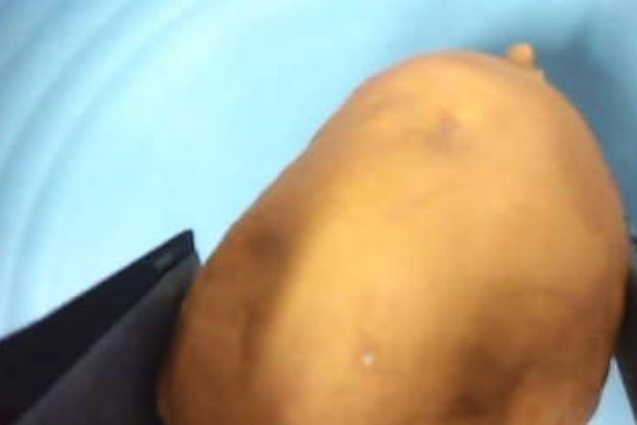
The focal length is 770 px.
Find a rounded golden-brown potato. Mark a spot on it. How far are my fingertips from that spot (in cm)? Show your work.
Where the fingertips would meet: pixel (400, 251), depth ≈ 13.4 cm
Rounded golden-brown potato: pixel (415, 292), depth ≈ 8.6 cm
Ahead = object depth − fingertip depth = 8.6 − 13.4 = -4.8 cm
Right of the fingertips ≈ 0.2 cm
Down from the fingertips ≈ -0.5 cm
Total distance = √(ahead² + right² + down²) = √((-4.8)² + 0.2² + (-0.5)²) = 4.8 cm
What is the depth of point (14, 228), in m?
0.159
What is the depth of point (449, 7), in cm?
15.8
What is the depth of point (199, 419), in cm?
9.0
